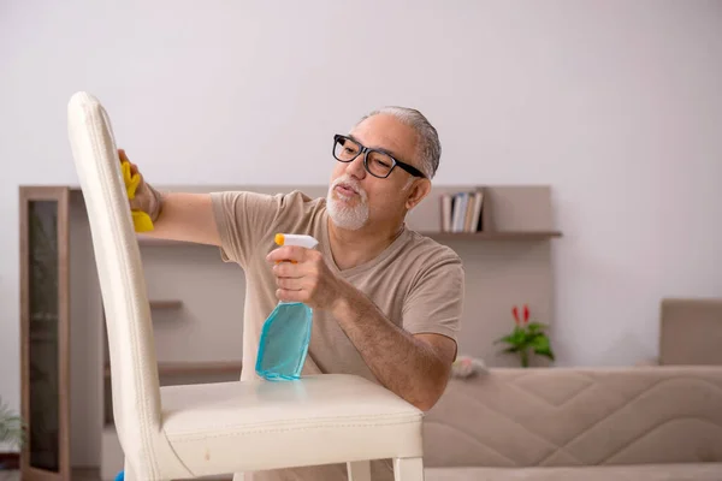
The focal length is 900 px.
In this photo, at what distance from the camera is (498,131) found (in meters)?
5.16

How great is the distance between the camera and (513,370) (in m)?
3.47

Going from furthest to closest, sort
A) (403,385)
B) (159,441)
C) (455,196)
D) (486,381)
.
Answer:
(455,196), (486,381), (403,385), (159,441)

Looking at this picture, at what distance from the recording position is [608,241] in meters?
5.23

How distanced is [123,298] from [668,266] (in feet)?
15.2

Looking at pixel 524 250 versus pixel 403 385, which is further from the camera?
pixel 524 250

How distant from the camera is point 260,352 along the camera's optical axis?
1.45 m

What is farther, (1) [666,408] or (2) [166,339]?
(2) [166,339]

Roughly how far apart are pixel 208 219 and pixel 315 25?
3446 mm

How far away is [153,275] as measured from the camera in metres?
4.95

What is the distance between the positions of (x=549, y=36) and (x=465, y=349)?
73.5 inches

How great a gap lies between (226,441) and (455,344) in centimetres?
70

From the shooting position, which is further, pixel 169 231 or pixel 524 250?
pixel 524 250

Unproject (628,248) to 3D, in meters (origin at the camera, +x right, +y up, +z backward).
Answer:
(1.56, -0.05, -5.25)

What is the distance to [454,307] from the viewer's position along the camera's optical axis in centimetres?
175

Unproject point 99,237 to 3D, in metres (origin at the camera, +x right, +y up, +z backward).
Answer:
(-0.34, 0.00, -1.17)

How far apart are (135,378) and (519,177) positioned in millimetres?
4237

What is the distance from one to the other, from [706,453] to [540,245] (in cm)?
187

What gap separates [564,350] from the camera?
5207 millimetres

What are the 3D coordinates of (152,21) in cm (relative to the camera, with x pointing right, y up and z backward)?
(-116, 123, -502)

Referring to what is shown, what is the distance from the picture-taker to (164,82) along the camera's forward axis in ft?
16.5

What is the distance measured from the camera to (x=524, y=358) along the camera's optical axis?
4.93 meters

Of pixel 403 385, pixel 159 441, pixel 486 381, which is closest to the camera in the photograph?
pixel 159 441
